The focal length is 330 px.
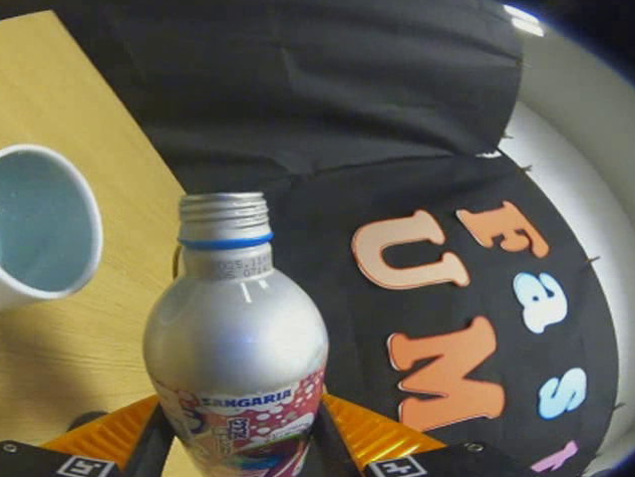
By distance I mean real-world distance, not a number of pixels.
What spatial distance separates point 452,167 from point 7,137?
1162 millimetres

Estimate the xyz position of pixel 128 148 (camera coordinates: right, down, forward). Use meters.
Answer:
(-0.259, -0.161, 0.403)

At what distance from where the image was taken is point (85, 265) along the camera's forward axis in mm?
129

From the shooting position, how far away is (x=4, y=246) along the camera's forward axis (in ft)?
0.406

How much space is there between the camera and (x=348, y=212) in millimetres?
1013

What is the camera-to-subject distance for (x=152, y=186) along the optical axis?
469 mm

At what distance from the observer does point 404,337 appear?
0.813 meters

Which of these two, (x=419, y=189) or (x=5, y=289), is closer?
(x=5, y=289)

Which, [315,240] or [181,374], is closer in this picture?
[181,374]

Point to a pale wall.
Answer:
(598, 210)

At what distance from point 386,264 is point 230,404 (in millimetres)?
871

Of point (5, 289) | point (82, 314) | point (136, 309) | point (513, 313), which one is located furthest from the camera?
point (513, 313)

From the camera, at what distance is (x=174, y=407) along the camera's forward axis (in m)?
0.088

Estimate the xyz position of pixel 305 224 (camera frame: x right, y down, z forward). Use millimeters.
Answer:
(-35, -49, 1005)

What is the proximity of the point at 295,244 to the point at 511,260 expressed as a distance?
0.689 m

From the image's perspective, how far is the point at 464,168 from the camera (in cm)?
106.8

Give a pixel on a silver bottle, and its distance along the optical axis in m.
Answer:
(235, 350), 0.085 m

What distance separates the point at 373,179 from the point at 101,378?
96.0cm

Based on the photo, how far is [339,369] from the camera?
781mm
